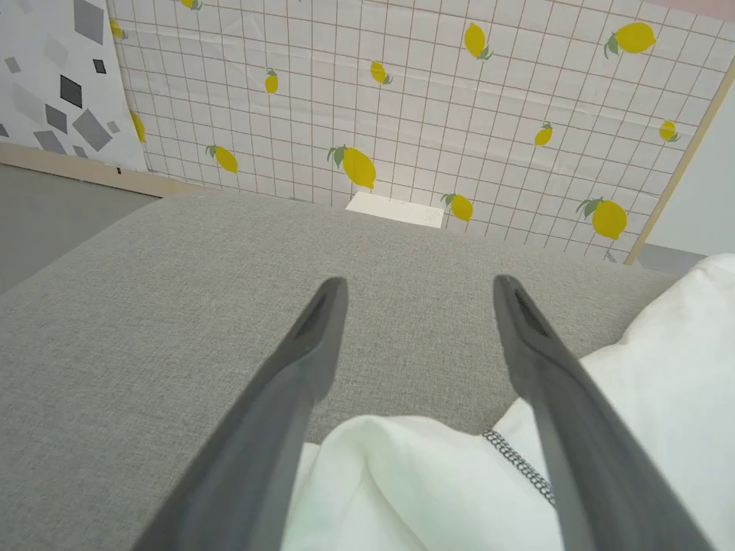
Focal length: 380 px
Operator: Kindly provide the distance between pixel (183, 144) and the lemon-print panel located at (413, 115). I need it in centimetres.
Robot: I get 59.7 centimetres.
Operator: Tell me by how much pixel (95, 209) is farther from the camera than pixel (691, 145). I need it in centimetres.
Robot: It's 36.7 centimetres farther away.
Operator: Give the depth of the lemon-print panel located at (413, 115) relative to the camera. I need it in centimetres.
Robot: Estimated at 79.7 centimetres.
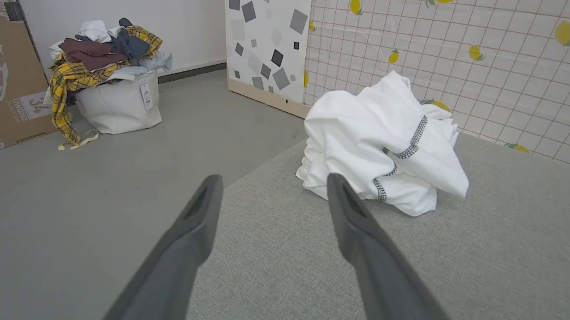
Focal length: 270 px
Operator: Kindly provide the distance between pixel (524, 295) and pixel (262, 220). I need it in centimetres.
Robot: I get 24.2 centimetres.
Operator: Give the depth of pixel (114, 132) relative to the camera. I need it in centimetres.
Robot: Estimated at 115.1 centimetres.
